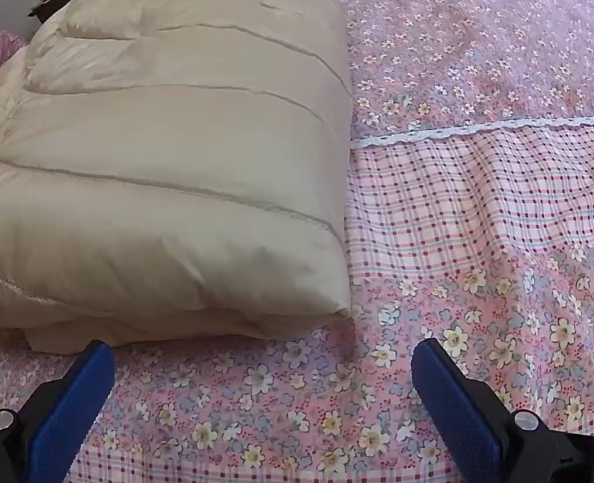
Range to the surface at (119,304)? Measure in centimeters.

about 10.6 centimeters

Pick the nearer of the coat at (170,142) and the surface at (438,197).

the coat at (170,142)

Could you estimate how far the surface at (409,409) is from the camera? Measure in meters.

about 0.122 meters

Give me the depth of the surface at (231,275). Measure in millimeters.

about 103 millimeters

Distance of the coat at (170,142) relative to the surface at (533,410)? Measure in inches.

about 6.5 inches

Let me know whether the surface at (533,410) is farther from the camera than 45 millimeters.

yes

